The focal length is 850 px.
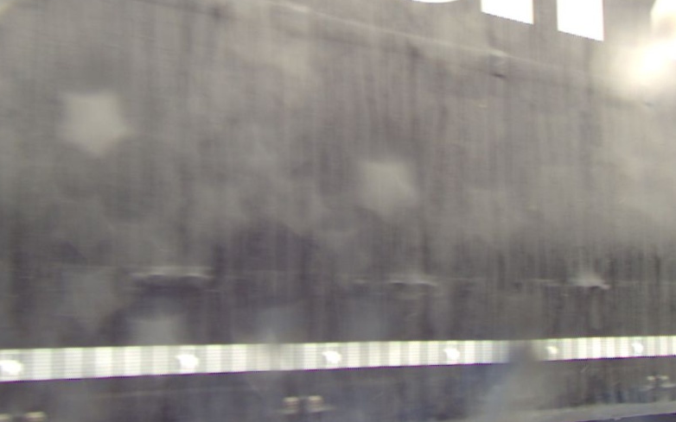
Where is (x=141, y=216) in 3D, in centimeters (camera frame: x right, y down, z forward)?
(-37, 1, 156)

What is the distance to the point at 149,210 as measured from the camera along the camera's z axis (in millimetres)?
1560

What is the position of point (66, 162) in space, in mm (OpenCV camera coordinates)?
(-480, -81, 1477)

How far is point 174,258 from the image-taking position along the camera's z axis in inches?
61.5

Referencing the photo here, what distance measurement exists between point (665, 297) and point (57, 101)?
1716 mm

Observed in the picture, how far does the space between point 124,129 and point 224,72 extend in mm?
230

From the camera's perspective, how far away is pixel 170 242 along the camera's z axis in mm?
1585

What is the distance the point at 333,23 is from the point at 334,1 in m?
0.05

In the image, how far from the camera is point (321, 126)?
1.72m

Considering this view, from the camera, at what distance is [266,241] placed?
170cm

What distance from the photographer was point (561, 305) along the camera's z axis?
2.12m

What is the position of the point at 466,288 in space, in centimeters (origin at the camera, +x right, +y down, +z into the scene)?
(29, 17, 194)

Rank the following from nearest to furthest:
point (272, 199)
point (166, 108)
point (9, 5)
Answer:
point (9, 5)
point (166, 108)
point (272, 199)

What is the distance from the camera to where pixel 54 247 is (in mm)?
1436

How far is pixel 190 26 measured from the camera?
1606 mm

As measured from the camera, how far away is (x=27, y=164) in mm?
1423

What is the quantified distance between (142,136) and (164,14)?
0.76 ft

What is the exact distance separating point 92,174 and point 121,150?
0.07 metres

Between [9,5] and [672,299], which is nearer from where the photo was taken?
[9,5]

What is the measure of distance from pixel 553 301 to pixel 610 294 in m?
0.22

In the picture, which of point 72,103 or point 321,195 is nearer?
point 72,103

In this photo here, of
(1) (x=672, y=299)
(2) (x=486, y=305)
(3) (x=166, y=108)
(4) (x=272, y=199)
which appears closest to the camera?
(3) (x=166, y=108)
